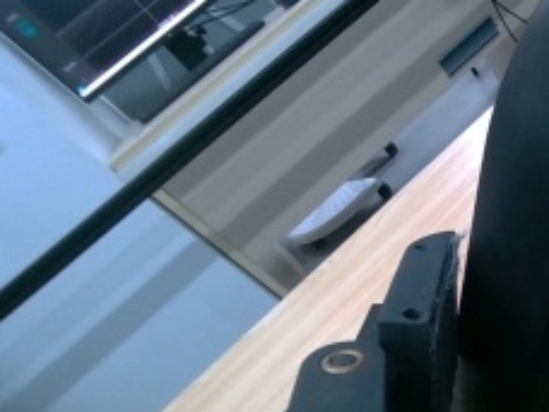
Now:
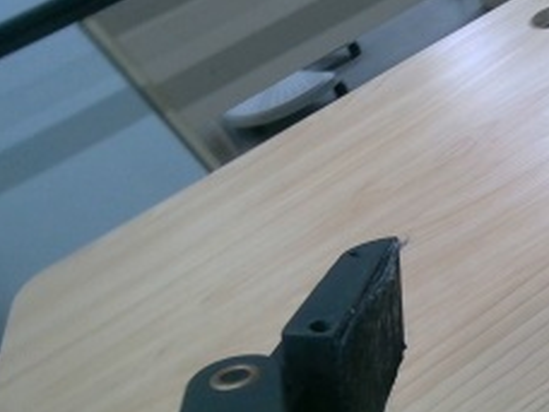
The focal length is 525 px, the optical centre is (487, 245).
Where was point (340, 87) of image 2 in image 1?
[384, 189]
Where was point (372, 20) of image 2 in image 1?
[401, 121]
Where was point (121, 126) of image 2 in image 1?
[196, 274]
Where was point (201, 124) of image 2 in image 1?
[262, 255]
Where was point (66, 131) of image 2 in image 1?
[152, 289]
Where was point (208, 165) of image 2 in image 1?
[275, 292]
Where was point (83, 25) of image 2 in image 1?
[154, 197]
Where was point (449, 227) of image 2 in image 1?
hidden
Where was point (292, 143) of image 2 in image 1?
[308, 294]
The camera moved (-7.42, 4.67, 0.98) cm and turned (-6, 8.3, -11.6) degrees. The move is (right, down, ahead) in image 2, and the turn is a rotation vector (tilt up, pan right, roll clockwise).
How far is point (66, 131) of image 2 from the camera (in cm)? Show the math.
In image 1: (152, 289)
Lens distortion: too large to triangulate
Depth ≈ 116.1 cm
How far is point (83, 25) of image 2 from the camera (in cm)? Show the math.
In image 1: (154, 197)
Lens distortion: too large to triangulate
Depth ≈ 110.7 cm
